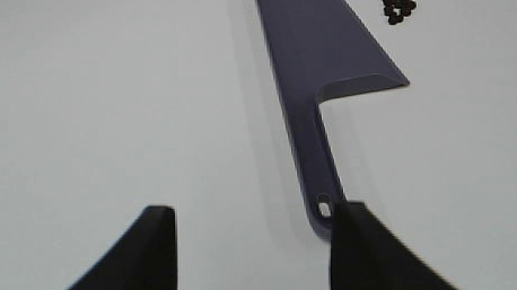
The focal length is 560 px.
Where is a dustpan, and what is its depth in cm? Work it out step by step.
Pixel: (320, 54)
Edge pixels: (280, 103), (402, 74)
Span in the image = √((402 − 280)² + (103 − 74)²) = 125 px
Real span ≈ 11.3 cm
Distance = focal length × real span ÷ span in the image = 560 × 11.3 ÷ 125 = 50.6 cm
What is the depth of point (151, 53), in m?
0.550
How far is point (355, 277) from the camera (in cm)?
10.0
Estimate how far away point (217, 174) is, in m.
0.440
